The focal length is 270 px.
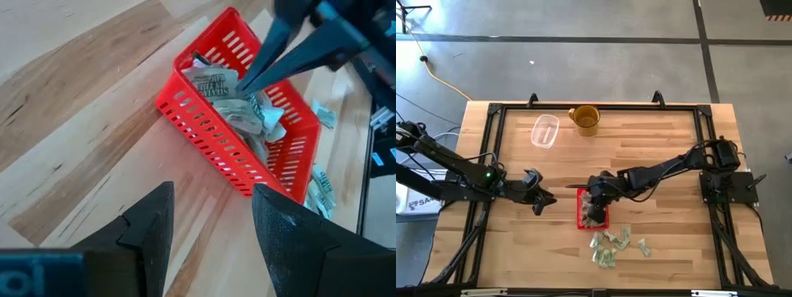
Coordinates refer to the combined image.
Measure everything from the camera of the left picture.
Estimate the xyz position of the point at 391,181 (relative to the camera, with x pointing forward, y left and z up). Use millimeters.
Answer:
(1997, -1441, -243)

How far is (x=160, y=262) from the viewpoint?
8.6 centimetres

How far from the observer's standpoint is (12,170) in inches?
5.94

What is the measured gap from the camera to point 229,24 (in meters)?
0.245

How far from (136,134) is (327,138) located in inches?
12.63

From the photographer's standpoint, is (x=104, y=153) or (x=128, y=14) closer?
(x=104, y=153)

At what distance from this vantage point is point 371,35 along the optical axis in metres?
0.180

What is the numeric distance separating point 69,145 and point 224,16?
16.3 cm

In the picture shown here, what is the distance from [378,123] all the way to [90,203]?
603mm

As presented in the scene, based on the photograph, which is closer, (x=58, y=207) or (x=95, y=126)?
(x=58, y=207)

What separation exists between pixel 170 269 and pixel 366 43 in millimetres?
204

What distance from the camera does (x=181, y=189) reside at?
8.66 inches

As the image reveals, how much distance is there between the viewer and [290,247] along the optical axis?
3.01 inches

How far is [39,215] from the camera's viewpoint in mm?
153

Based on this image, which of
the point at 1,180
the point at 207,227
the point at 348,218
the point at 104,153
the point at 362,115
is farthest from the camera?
the point at 362,115

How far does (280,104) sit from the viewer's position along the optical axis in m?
0.282

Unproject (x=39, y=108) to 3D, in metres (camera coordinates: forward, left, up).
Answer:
(0.170, 0.102, 0.026)
